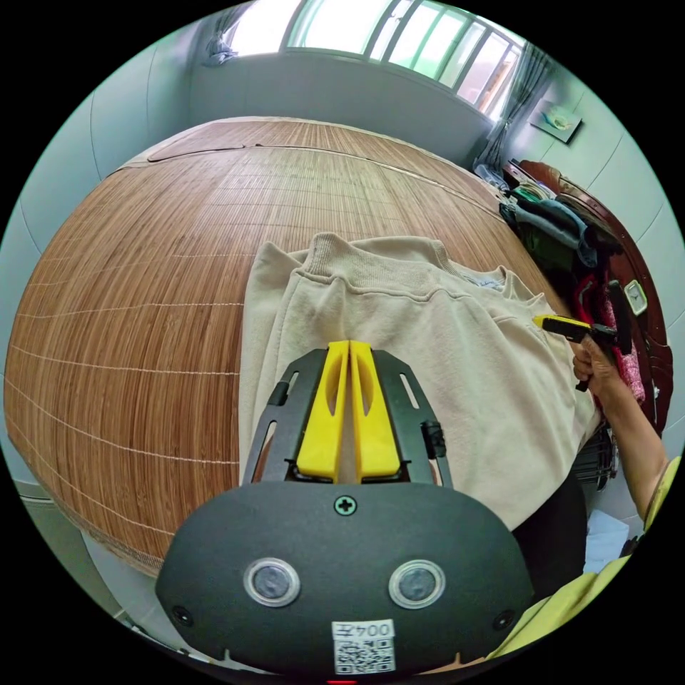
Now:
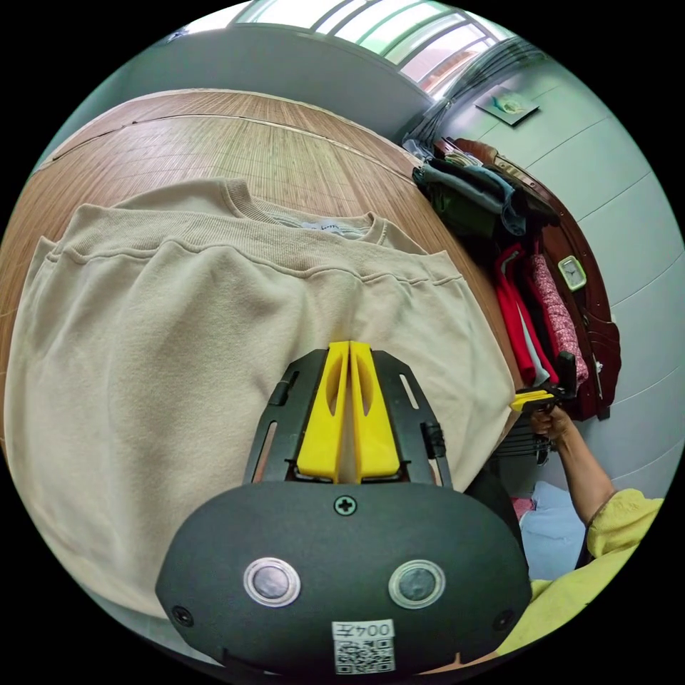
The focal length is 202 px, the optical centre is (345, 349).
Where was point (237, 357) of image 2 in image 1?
[493, 374]
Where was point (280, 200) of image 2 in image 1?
[452, 256]
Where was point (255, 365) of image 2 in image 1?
[500, 378]
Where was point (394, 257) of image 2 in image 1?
[522, 305]
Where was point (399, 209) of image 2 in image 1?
[507, 254]
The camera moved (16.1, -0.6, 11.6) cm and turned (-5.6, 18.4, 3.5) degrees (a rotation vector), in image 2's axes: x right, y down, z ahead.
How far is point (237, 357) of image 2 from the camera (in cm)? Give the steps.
In image 1: (493, 374)
Lens distortion: too large to triangulate
Depth ≈ 11.3 cm
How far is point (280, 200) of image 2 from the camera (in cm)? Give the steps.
In image 1: (452, 256)
Lens distortion: too large to triangulate
Depth ≈ 21.7 cm
